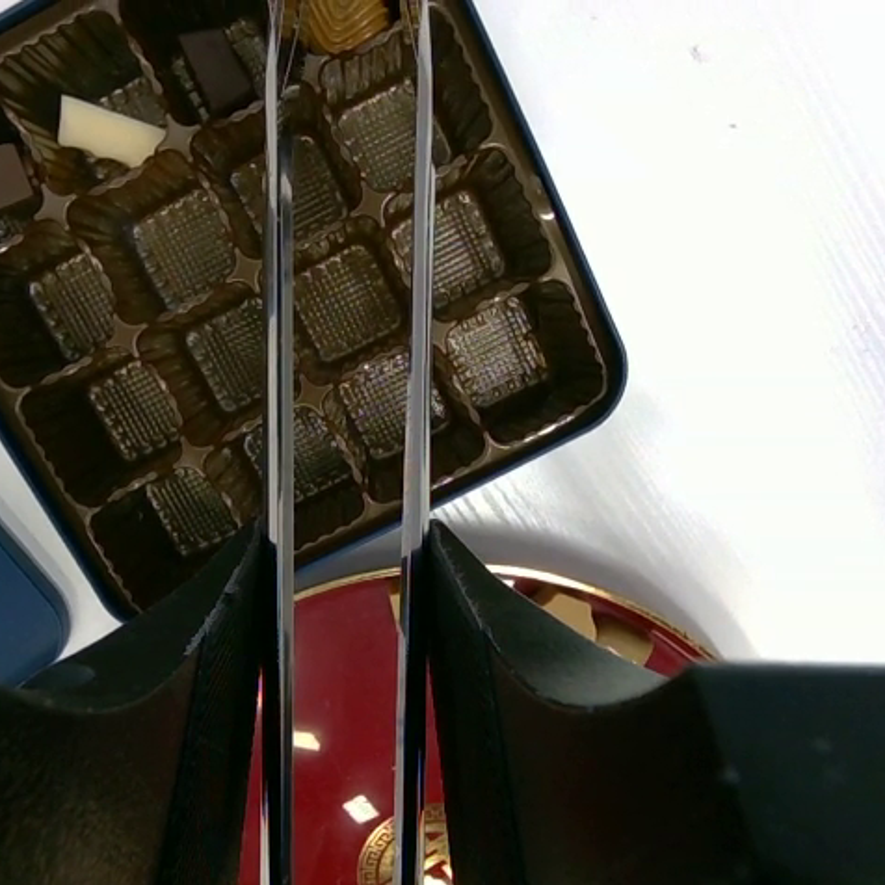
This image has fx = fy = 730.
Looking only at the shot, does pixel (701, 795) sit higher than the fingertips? No.
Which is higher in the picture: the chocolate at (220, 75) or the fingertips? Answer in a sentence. The chocolate at (220, 75) is higher in the picture.
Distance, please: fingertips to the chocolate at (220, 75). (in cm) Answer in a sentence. Distance from the claw tips to the chocolate at (220, 75) is estimated at 16.5 cm.
